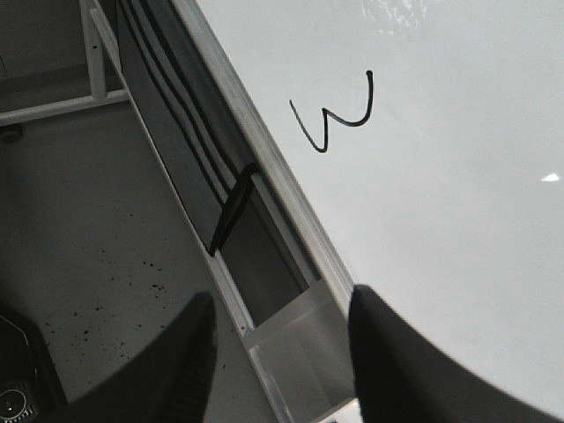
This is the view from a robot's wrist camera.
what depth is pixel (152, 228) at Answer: 1.142 m
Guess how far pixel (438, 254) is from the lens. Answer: 0.276 m
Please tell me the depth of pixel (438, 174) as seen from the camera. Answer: 0.274 m
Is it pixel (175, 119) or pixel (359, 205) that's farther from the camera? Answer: pixel (175, 119)
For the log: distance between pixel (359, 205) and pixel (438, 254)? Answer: 0.062 m
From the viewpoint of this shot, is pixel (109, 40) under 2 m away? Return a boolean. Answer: true
